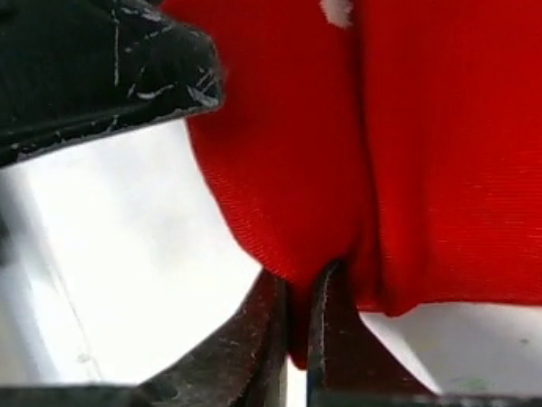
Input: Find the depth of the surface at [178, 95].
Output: That's 10.7 centimeters.
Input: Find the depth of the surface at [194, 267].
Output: That's 22.4 centimeters.
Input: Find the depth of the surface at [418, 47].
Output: That's 11.5 centimeters.
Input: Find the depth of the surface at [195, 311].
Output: That's 22.9 centimeters.
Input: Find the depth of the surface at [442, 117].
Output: That's 11.4 centimeters.
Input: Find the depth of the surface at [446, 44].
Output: That's 11.1 centimeters.
